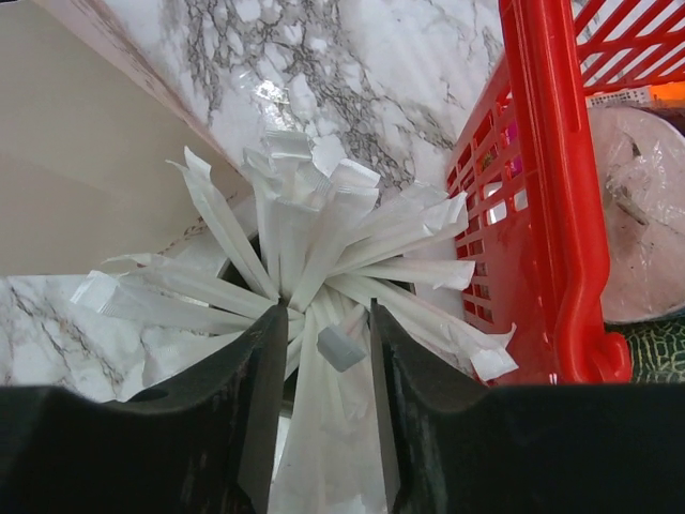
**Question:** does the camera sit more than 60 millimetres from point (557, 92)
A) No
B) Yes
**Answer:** B)

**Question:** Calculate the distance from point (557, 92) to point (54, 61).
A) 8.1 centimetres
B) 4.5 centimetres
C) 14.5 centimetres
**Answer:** C)

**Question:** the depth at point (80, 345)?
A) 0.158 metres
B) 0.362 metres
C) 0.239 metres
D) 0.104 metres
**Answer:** B)

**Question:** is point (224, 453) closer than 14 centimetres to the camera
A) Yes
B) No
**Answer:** A)

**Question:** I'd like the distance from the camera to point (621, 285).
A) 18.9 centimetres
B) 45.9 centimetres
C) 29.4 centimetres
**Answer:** A)

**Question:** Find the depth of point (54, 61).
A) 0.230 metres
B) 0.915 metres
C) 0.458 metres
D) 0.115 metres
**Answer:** D)

